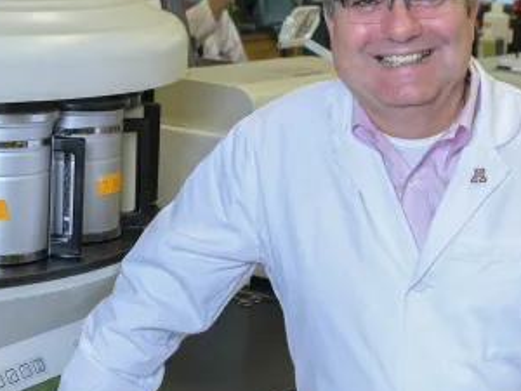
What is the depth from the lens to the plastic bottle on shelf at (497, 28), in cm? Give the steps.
Edge pixels: (498, 1), (492, 55)
True size across the line of sight ≈ 19.2 cm
Size in pixels = sqrt((498 - 492)^2 + (55 - 1)^2) = 54 px
Focal length ≈ 1270 px
Depth = focal length * true size / size in pixels = 1270 * 19.2 / 54 = 451.6 cm
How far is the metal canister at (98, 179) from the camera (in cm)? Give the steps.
Edge pixels: (91, 99), (85, 243)
True size across the line of sight ≈ 17.0 cm
Size in pixels = sqrt((91 - 85)^2 + (243 - 99)^2) = 144 px
Depth = focal length * true size / size in pixels = 1270 * 17.0 / 144 = 149.9 cm
